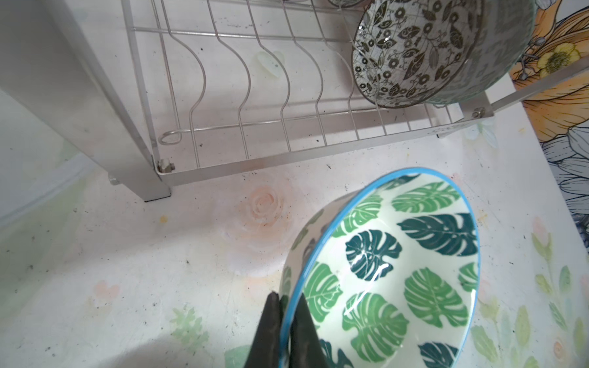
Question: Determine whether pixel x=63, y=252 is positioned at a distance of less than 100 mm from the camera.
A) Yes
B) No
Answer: B

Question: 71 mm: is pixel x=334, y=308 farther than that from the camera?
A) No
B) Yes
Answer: B

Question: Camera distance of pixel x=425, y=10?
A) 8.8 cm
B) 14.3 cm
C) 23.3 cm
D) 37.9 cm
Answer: C

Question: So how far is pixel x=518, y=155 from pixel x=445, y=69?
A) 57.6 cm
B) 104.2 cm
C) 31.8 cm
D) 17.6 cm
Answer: C

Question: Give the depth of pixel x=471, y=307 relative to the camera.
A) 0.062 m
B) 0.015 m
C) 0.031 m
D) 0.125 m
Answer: D

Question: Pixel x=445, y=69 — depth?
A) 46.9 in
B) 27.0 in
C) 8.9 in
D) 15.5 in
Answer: C

